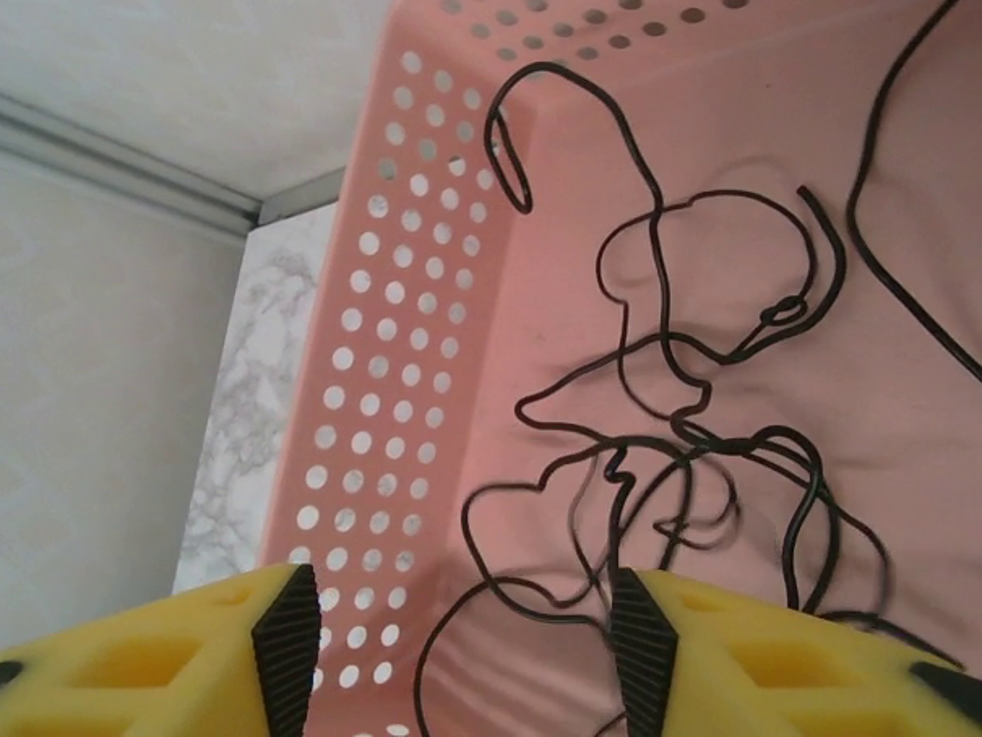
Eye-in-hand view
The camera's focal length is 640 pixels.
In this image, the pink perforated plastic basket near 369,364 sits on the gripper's left.
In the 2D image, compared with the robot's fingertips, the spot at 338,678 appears lower.
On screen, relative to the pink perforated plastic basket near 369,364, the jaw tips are lower.
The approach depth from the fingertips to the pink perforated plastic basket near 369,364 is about 6 in.
